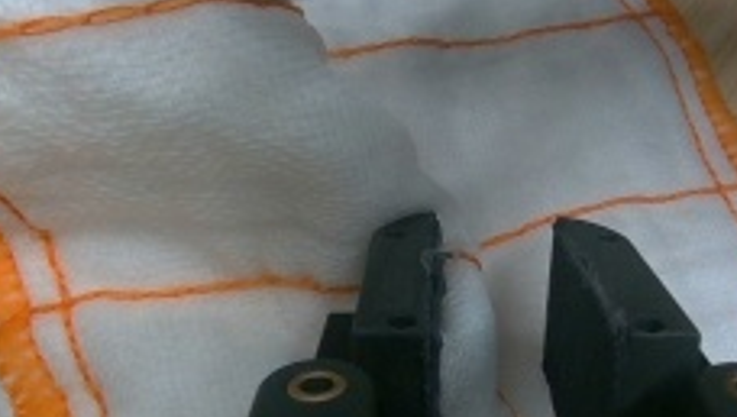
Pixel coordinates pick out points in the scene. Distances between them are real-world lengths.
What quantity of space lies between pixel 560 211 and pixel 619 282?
0.177 feet

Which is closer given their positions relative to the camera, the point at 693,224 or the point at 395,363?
the point at 395,363

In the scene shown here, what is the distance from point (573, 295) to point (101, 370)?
61 millimetres

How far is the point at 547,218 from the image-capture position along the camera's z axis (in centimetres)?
13.1

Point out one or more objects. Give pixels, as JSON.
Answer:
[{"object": "cloth", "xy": [147, 176]}]

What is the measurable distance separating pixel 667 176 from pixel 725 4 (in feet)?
0.194

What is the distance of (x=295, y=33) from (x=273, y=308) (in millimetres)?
39

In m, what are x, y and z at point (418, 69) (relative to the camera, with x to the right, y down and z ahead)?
(0.011, -0.029, 0.152)

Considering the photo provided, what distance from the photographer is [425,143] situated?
14.1cm

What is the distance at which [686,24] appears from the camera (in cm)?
16.3

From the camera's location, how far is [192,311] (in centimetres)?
9.9

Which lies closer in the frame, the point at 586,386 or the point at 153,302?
the point at 586,386

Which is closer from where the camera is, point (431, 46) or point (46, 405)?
point (46, 405)

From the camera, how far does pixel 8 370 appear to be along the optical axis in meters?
0.107

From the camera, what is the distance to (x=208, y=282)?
102mm

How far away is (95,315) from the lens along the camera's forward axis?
97 millimetres

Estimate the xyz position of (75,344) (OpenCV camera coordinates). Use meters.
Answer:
(-0.038, 0.018, 0.095)

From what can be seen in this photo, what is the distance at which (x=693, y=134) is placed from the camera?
0.473 ft
